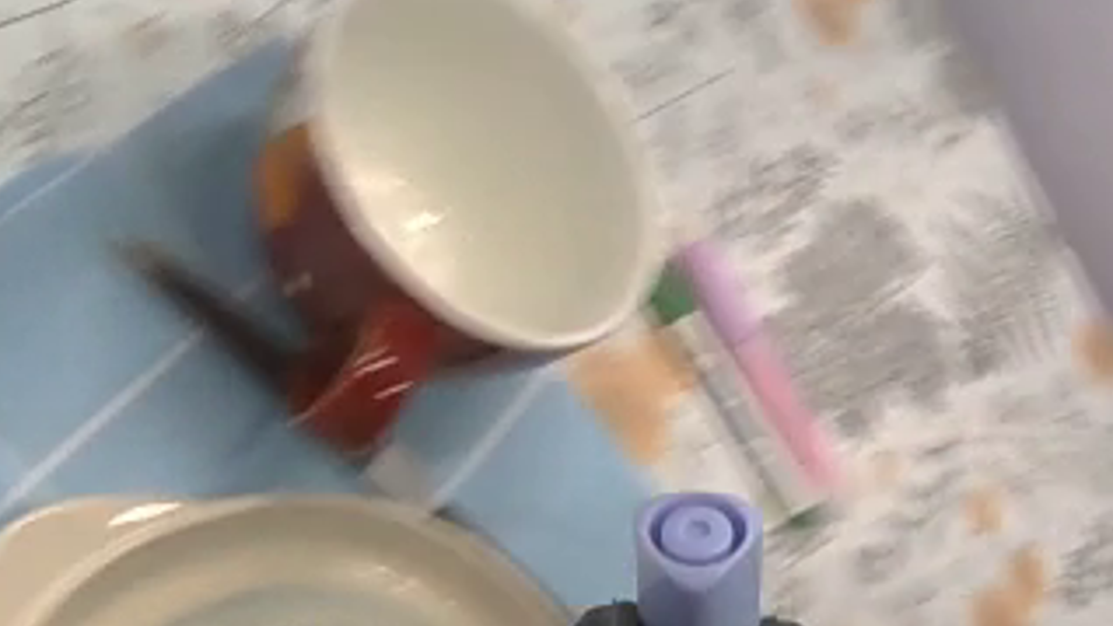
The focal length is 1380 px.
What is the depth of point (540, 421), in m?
0.45
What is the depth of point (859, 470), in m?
0.56
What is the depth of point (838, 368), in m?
0.57
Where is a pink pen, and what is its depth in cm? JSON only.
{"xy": [722, 306], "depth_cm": 51.5}
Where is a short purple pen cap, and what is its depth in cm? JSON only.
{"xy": [701, 554], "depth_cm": 13.2}
